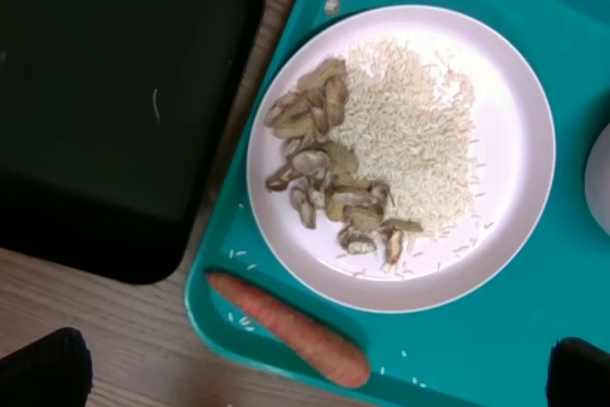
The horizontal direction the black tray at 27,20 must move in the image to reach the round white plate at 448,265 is right.
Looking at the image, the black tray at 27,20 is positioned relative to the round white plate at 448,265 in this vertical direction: up.
